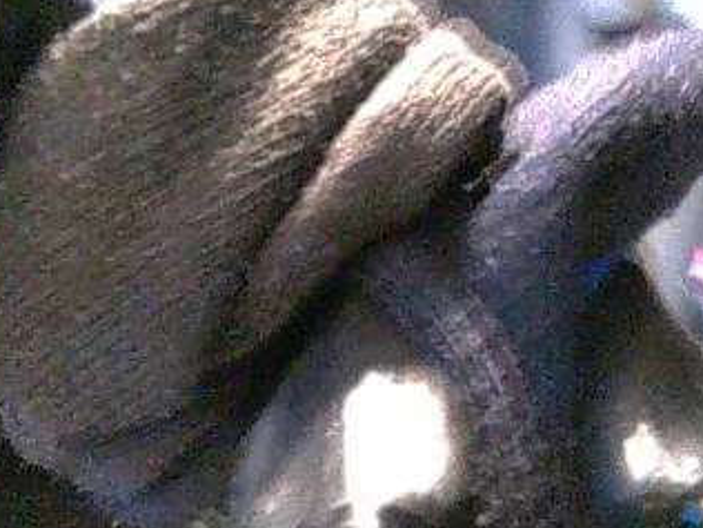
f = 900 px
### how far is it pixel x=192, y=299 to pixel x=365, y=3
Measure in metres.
0.024 metres

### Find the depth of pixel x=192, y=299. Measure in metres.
0.061 metres

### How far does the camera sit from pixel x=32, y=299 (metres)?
0.063 metres

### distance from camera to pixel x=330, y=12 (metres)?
0.062 metres

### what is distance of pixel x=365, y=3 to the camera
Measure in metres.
0.063 metres

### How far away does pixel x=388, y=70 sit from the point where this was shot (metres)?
0.062 metres

